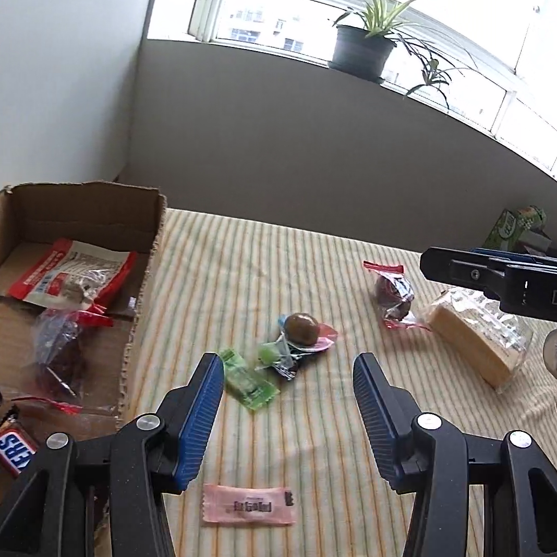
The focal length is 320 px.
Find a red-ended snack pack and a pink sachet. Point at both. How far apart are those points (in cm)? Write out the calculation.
Red-ended snack pack: pixel (391, 292), depth: about 28.6 cm
Pink sachet: pixel (223, 504), depth: about 13.5 cm
Offset in the image plane: about 16.6 cm
Depth offset = 28.6 - 13.5 = 15.1 cm
Straight-line distance = sqrt(offset in the image plane^2 + depth offset^2) = sqrt(16.6^2 + 15.1^2) = 22.4 cm
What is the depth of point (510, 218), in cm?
82.2
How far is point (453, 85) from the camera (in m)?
1.262
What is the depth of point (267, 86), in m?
0.608
